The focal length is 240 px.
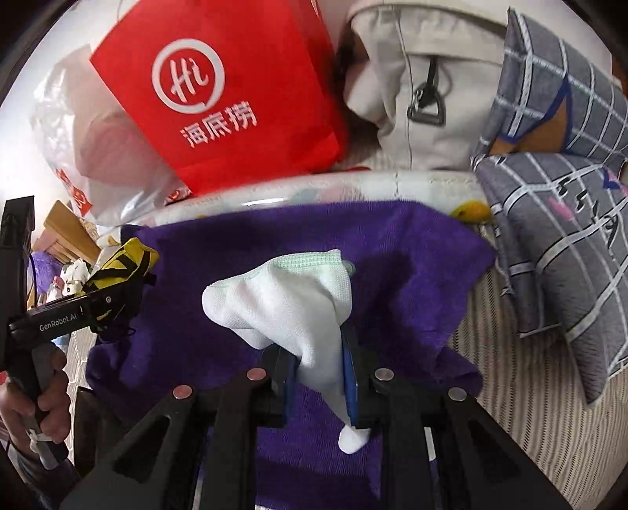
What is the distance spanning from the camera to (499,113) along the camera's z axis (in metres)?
0.116

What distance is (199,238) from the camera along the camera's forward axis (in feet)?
0.724

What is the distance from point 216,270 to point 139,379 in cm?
14.9

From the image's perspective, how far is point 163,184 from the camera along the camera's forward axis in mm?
293

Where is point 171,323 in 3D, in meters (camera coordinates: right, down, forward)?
(-0.145, 0.056, 0.201)

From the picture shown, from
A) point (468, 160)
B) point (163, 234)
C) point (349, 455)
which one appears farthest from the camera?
point (163, 234)

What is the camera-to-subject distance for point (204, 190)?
0.293 meters

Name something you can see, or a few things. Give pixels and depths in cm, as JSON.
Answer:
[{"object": "pale green cuff", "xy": [306, 261], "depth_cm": 11.9}, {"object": "purple towel", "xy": [408, 267], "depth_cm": 14.6}, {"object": "beige bag", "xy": [432, 90], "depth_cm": 14.3}, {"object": "pouch", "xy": [122, 267], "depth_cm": 18.1}]

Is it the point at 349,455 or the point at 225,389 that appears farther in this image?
the point at 349,455

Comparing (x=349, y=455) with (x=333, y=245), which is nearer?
(x=349, y=455)

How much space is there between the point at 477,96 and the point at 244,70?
192mm

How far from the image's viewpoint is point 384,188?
0.560 feet

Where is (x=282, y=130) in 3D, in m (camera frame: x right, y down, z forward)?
(-0.035, -0.130, 0.204)

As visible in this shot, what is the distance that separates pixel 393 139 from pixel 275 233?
14.5 cm

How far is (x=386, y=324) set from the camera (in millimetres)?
143

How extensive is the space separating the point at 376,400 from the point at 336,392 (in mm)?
33

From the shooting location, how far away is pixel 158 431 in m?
0.048

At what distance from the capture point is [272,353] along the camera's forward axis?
94 millimetres
